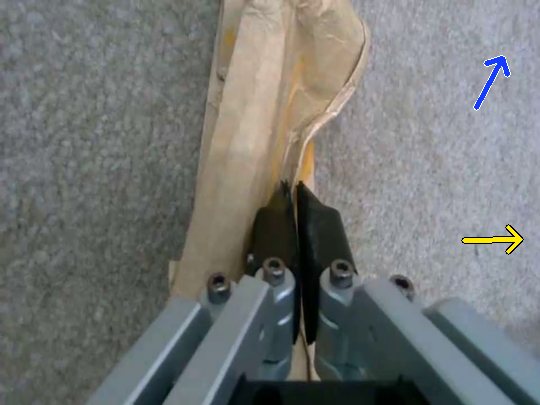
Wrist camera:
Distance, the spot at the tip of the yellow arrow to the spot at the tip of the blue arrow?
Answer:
The distance is about 118 mm.
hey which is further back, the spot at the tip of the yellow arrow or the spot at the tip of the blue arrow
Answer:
the spot at the tip of the yellow arrow
